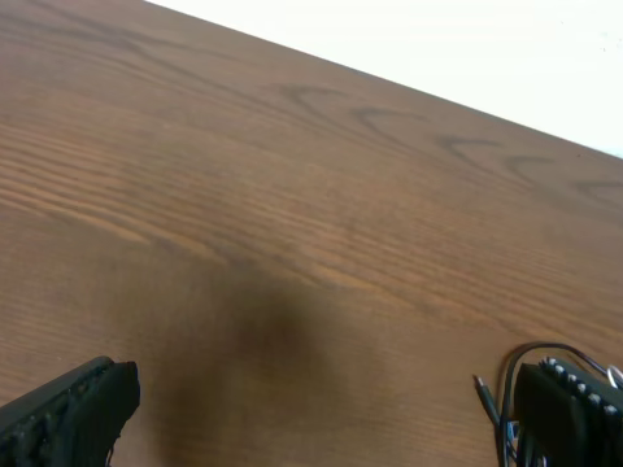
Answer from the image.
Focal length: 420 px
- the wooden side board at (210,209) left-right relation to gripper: left
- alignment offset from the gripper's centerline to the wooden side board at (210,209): 102 mm left, 67 mm down
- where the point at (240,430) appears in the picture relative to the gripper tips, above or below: below
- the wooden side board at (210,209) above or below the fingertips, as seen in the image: above
